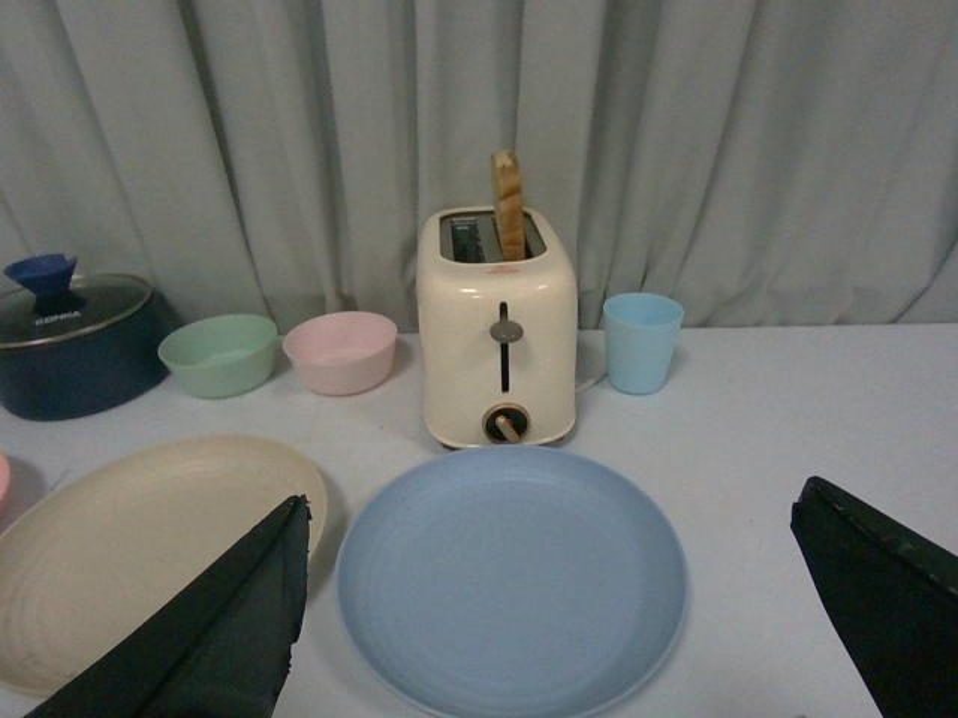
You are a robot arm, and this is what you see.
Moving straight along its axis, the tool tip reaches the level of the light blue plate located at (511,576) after 197 mm.
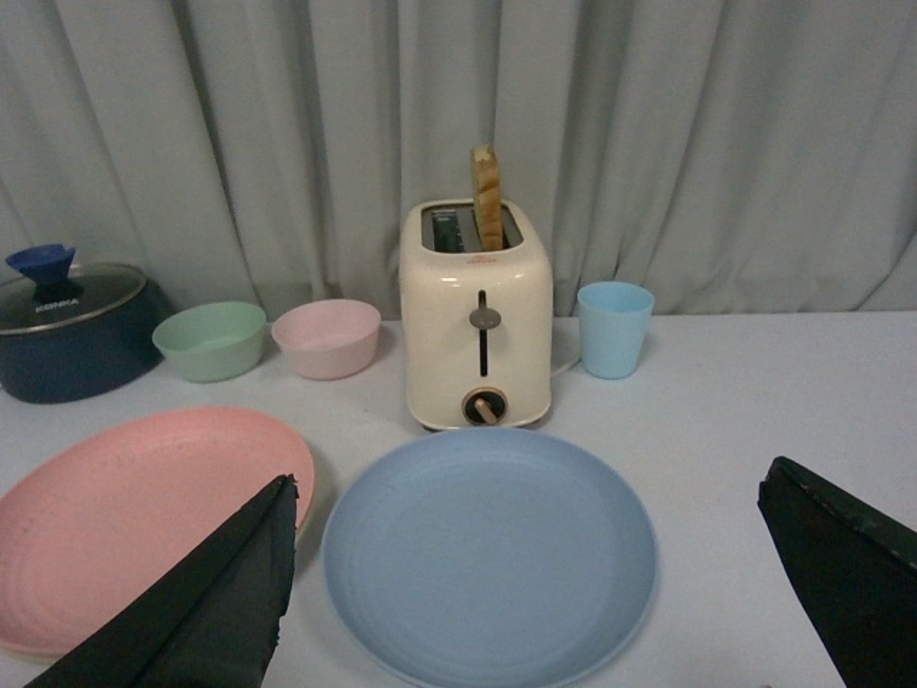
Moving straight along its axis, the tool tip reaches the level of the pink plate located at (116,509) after 243 mm.
